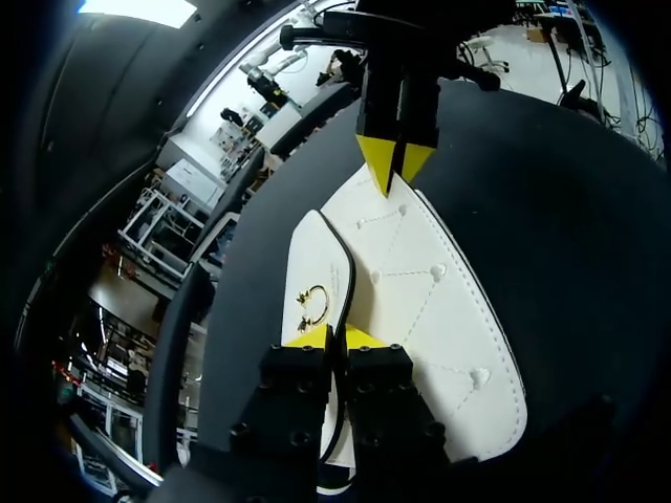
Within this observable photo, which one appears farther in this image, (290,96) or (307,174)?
(290,96)

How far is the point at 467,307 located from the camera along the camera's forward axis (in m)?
0.078

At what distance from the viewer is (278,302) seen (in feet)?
0.901

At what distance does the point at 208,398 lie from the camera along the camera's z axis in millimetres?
267

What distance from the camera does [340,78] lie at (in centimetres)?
362.2

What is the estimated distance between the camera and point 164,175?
382.3 cm

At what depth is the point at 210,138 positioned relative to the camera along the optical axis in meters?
4.880

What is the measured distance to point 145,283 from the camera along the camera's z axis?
87.86 inches

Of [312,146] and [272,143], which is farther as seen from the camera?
[272,143]

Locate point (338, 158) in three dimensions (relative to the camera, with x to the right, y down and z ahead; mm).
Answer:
(6, -174, 405)

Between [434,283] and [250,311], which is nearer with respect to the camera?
[434,283]

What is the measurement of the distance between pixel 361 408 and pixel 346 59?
4.223 metres

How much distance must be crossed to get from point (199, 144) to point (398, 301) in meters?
6.806

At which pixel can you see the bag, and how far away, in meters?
[419, 304], 0.097 meters

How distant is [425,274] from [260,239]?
0.405m

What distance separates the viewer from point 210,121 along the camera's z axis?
4.562 meters

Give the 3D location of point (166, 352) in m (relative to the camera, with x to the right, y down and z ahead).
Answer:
(-0.735, 0.451, 0.677)

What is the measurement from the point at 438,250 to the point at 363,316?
56mm
